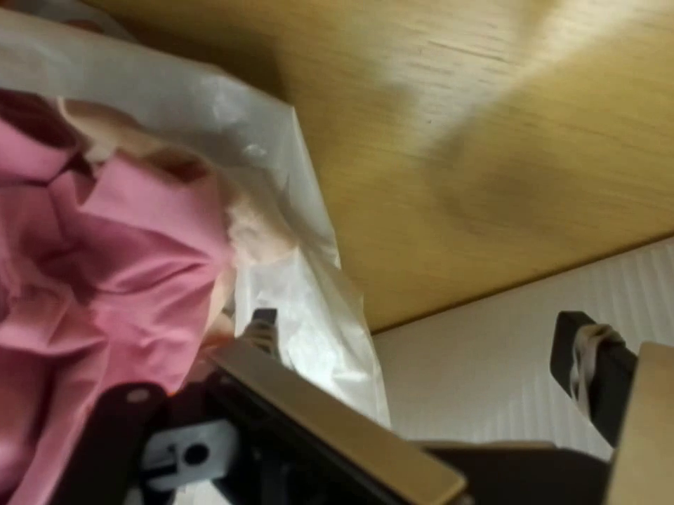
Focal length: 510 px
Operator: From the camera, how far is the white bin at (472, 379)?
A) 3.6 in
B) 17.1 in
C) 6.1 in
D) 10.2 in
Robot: D
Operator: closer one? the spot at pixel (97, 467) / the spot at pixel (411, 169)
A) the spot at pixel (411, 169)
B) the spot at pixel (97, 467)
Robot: B
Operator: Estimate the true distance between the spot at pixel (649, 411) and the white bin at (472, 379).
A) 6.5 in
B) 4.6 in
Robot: A
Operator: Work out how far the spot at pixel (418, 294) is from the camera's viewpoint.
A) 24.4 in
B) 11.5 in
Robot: B
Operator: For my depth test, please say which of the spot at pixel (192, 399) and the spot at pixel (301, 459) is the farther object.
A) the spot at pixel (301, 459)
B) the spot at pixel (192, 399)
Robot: B
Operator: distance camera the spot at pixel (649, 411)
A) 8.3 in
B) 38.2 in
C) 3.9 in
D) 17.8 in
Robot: C
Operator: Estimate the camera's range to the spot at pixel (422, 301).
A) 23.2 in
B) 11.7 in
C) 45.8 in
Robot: B
